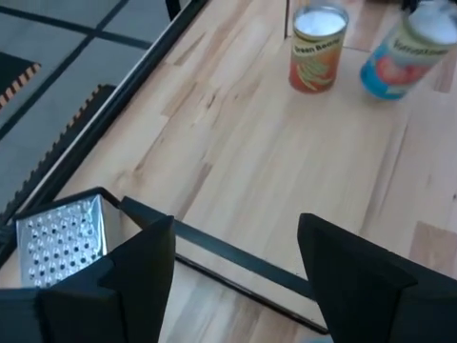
If the camera panned left, would the grater's distance from the centre of the view grow?
(A) no (B) yes
Answer: A
If one sentence says the grater is not left of centre and another says the grater is not right of centre, which sentence is correct, the first or the second?
(A) the second (B) the first
Answer: A
